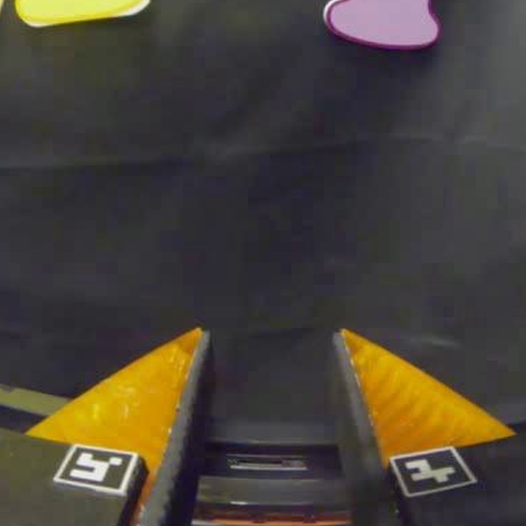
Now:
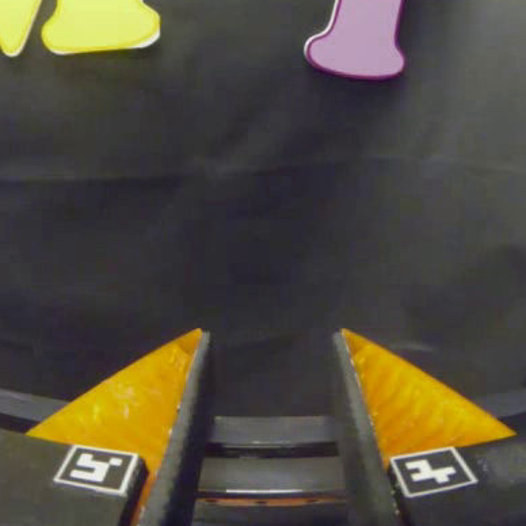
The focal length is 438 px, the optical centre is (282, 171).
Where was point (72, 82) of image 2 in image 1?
[54, 57]
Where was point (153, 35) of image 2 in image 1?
[143, 1]
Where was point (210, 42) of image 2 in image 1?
[211, 8]
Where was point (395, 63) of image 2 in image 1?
[427, 30]
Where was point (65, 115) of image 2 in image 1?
[48, 96]
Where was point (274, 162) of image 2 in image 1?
[287, 145]
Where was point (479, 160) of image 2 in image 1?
[518, 146]
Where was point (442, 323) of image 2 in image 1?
[466, 319]
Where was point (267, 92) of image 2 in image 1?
[279, 65]
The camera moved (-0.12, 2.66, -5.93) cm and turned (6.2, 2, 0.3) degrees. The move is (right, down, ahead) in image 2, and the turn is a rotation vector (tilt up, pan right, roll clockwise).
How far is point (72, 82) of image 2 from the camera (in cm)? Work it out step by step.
In image 1: (54, 57)
Lens distortion: too large to triangulate
Depth ≈ 39.9 cm
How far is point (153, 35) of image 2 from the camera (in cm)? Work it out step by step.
In image 1: (143, 1)
Lens distortion: too large to triangulate
Depth ≈ 39.3 cm
